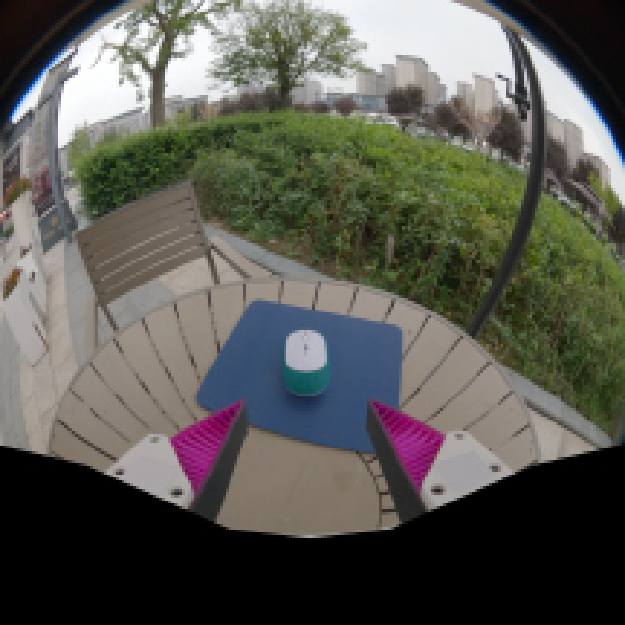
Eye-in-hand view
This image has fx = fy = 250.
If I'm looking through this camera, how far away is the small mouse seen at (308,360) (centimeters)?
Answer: 30.1cm
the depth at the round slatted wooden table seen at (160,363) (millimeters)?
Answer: 328mm
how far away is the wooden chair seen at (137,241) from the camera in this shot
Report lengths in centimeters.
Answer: 66.7cm
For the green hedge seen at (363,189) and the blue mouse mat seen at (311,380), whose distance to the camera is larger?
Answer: The green hedge
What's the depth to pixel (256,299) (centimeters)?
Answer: 42.4cm
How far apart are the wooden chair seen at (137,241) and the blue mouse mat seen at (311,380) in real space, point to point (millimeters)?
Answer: 760mm
